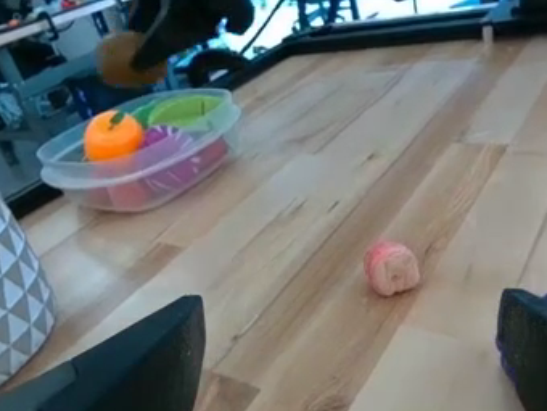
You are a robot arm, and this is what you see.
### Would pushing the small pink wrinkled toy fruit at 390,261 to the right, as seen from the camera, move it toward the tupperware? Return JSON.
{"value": "no"}

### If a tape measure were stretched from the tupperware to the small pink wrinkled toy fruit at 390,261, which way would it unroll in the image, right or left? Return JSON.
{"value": "right"}

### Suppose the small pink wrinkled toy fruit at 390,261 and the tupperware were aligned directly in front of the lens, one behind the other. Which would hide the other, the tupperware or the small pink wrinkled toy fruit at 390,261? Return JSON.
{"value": "the small pink wrinkled toy fruit"}

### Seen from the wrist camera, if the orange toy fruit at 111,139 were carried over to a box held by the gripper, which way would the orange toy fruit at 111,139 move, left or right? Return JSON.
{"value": "right"}

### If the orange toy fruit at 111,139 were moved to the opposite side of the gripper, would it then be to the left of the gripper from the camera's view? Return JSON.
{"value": "no"}

